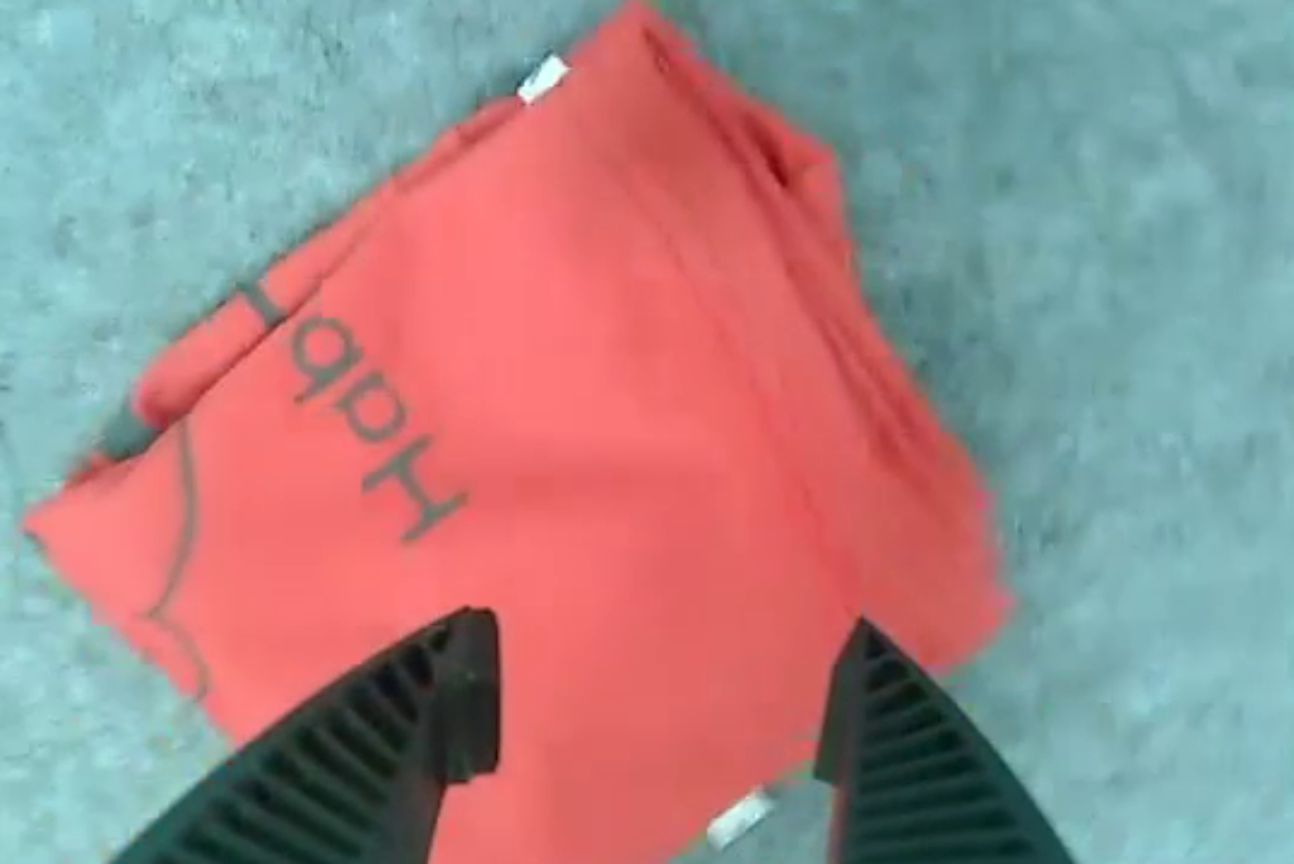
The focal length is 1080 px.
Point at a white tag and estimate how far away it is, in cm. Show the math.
Location: (742, 814)
Opposite edges: (711, 840), (769, 797)
Span in pixels = √((769 - 711)² + (840 - 797)²) = 72 px
Actual span ≈ 1.7 cm
Depth = focal length · actual span / span in pixels = 1080 · 1.7 / 72 = 25.5 cm
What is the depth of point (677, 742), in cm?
23.9
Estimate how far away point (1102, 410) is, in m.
0.228
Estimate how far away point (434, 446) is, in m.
0.225
